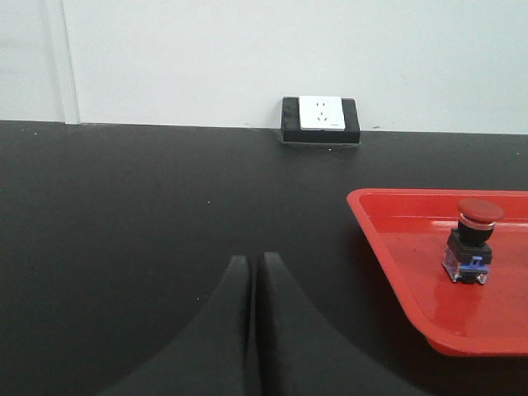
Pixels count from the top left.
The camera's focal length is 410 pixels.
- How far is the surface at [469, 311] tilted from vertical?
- About 90 degrees
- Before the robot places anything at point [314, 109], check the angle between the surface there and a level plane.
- About 32 degrees
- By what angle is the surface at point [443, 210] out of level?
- About 73 degrees
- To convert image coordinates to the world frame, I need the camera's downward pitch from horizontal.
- About 26 degrees
